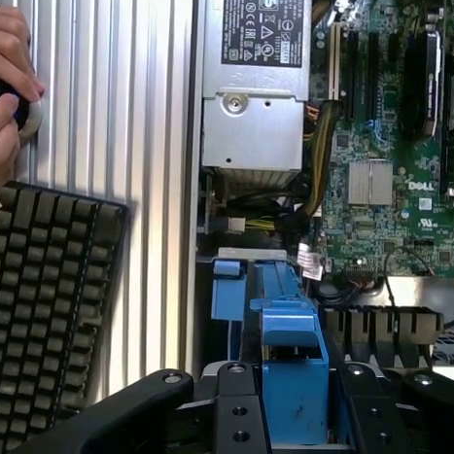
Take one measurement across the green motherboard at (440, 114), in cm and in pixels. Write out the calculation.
Real size ≈ 24.9 cm
Edge pixels: (440, 9), (440, 275)
Size in pixels = 275 − 9 = 266 px
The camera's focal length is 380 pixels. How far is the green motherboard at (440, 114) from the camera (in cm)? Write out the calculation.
Depth = focal length × real size ÷ size in pixels = 380 × 24.9 ÷ 266 = 35.6 cm
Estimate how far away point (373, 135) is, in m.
0.389
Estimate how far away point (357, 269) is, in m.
0.389
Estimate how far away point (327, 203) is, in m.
0.390
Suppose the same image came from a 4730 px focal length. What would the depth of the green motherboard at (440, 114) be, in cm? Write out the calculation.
Depth = focal length × real size ÷ size in pixels = 4730 × 24.9 ÷ 266 = 442.8 cm
